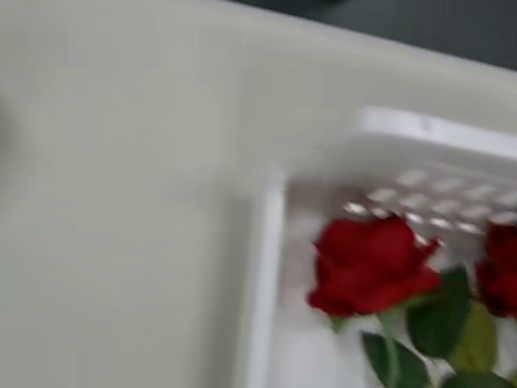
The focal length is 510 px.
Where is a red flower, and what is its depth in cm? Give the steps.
Location: (351, 266)
Edges: (316, 269), (424, 263)
Apparent size = sqrt((424 - 316)**2 + (269 - 263)**2) = 108 px
Actual size ~ 7.0 cm
Depth = focal length * actual size / apparent size = 510 * 7.0 / 108 = 33.1 cm
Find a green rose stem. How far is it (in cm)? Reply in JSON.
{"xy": [393, 364], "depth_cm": 34.3}
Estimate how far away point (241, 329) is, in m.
0.349
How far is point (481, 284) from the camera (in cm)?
37.6
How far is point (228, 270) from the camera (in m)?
0.365
